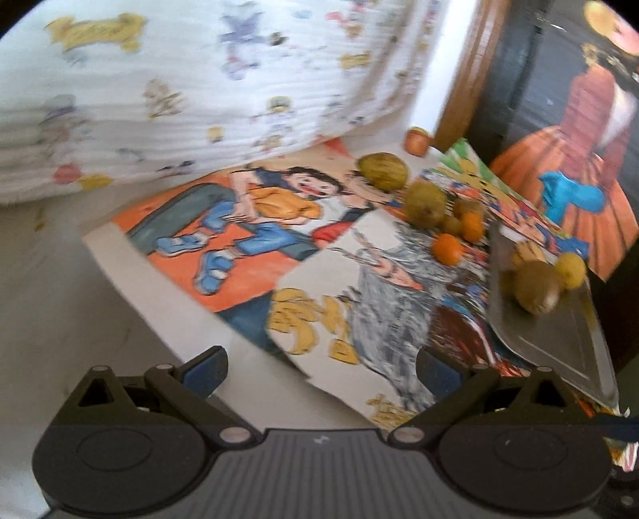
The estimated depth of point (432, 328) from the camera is 204 millimeters.
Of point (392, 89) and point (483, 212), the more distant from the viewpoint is point (392, 89).
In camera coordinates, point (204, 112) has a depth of 203 millimeters.
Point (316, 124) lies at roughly 336 millimeters from the camera.
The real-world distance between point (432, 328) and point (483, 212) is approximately 238 millimeters.
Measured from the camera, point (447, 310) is 225 millimeters away.
